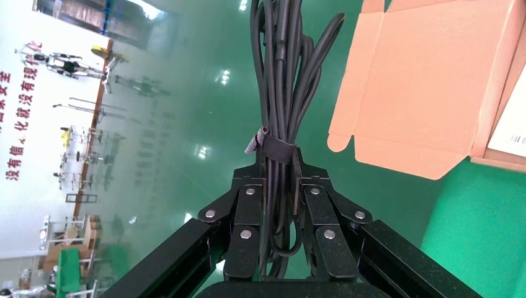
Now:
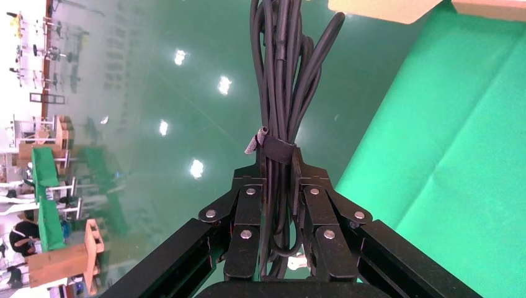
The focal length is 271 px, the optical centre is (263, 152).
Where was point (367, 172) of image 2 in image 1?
out of view
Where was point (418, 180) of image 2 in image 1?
out of view
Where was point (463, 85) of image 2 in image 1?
[504, 231]
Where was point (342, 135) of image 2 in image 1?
hidden
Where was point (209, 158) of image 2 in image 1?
hidden
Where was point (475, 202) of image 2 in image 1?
out of view
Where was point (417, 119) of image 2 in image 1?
[464, 262]
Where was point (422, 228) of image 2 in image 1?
out of view
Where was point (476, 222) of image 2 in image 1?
out of view
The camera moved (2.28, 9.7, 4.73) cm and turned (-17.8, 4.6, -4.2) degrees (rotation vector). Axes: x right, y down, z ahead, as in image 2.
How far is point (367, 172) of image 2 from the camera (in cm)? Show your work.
In image 1: out of view, so can't triangulate
Depth by eye ≈ 44.4 cm
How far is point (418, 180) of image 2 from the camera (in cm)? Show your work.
In image 1: out of view, so can't triangulate
Depth by eye ≈ 39.4 cm
